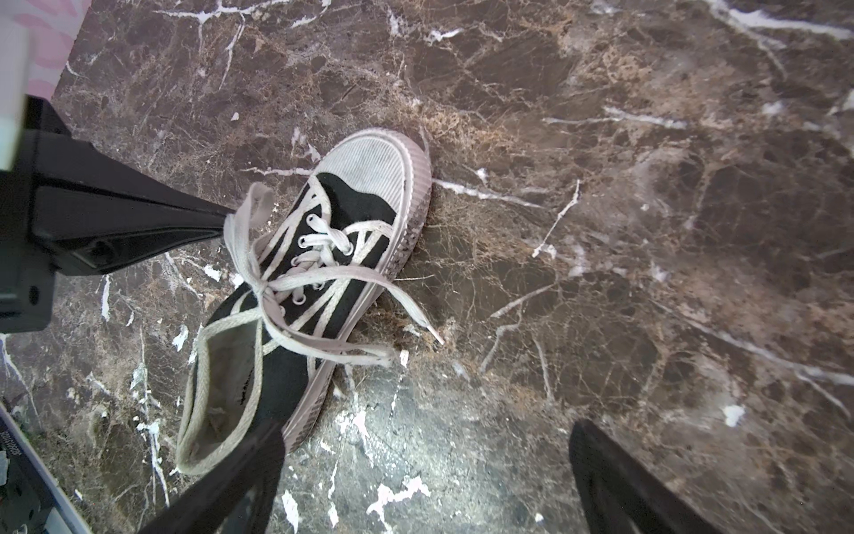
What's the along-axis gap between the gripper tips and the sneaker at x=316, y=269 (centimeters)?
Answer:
10.5 cm.
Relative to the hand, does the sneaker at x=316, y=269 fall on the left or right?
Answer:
Left.
